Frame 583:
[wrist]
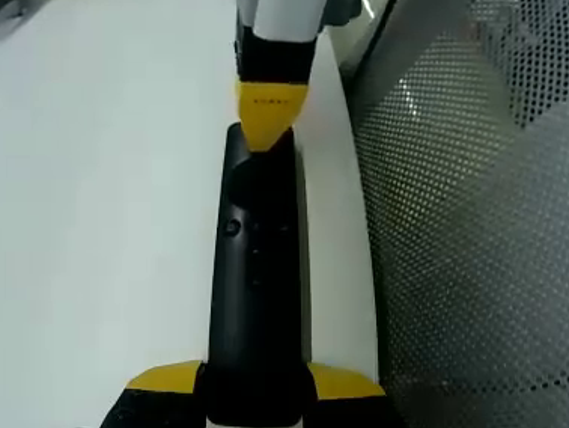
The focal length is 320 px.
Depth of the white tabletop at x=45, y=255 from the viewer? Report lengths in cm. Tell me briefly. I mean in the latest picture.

The camera is 14.1 cm from the white tabletop at x=45, y=255.

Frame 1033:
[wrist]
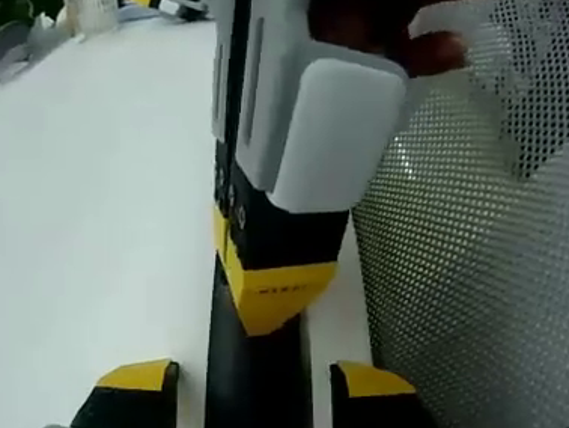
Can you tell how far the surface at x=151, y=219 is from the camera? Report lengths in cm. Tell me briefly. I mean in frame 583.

Estimated at 15.7 cm.

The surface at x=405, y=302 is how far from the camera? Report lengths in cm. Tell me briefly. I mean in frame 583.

Roughly 15.3 cm from the viewpoint.

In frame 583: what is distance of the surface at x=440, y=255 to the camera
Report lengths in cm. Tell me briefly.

Maybe 14.0 cm.

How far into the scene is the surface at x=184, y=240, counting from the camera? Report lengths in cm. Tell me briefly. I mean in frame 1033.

Around 16.5 cm.

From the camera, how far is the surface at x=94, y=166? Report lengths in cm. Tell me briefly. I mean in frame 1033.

That's 19.9 cm.

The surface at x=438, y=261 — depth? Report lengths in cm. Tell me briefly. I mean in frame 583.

Close to 14.0 cm.

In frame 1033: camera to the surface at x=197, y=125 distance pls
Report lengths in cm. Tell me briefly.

About 23.3 cm.

